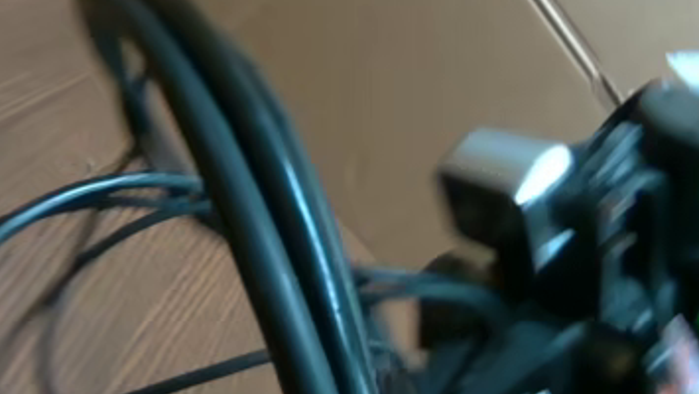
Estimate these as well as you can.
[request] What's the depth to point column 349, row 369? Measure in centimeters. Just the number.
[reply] 6.9
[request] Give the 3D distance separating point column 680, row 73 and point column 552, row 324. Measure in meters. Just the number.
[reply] 0.776
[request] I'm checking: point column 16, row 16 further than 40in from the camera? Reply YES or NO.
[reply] NO
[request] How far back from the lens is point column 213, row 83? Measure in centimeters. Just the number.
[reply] 6.8
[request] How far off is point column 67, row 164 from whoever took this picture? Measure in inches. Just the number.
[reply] 23.9
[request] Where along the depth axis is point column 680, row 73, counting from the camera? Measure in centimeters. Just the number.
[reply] 87.0
